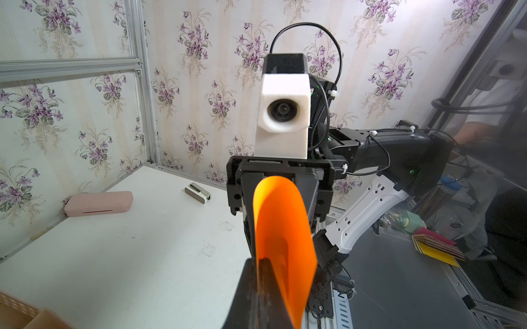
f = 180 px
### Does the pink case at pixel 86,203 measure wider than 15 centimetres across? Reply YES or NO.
NO

